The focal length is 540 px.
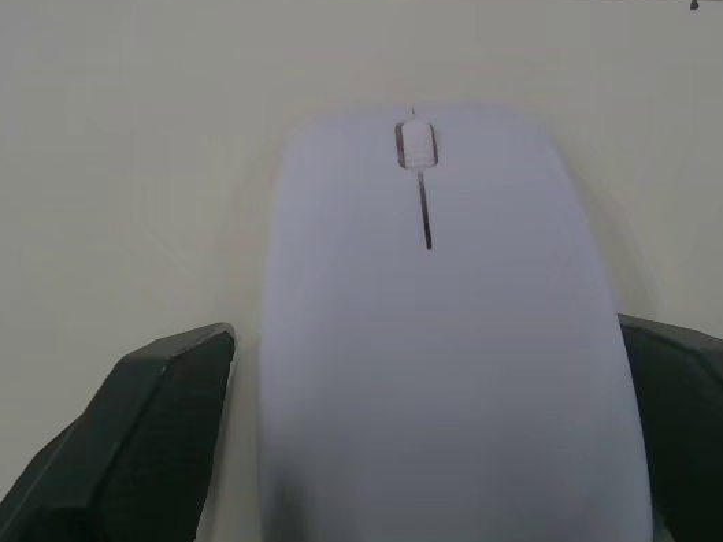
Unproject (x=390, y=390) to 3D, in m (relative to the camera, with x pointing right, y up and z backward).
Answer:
(0.004, -0.017, -0.076)

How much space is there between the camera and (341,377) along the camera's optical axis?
0.252ft

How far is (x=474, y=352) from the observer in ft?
0.258

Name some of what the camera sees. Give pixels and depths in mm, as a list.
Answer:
- mouse (447, 372): 77 mm

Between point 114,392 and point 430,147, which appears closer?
point 114,392

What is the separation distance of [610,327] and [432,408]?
31 millimetres

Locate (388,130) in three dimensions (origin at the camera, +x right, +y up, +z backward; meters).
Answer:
(0.005, 0.028, -0.110)

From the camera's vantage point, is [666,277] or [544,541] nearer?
[544,541]

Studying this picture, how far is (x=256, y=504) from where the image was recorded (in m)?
0.077

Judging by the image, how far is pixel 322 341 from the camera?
8.0 cm

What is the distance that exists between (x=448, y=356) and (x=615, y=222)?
0.063 meters

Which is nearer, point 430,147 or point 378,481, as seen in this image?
point 378,481

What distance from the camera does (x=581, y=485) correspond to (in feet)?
0.229

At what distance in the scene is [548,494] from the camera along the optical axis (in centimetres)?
6.9

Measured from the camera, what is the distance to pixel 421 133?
10.8 centimetres

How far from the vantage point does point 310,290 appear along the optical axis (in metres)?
0.086

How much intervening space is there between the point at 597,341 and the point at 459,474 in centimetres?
2.9

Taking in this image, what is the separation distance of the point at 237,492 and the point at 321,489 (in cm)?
1.8
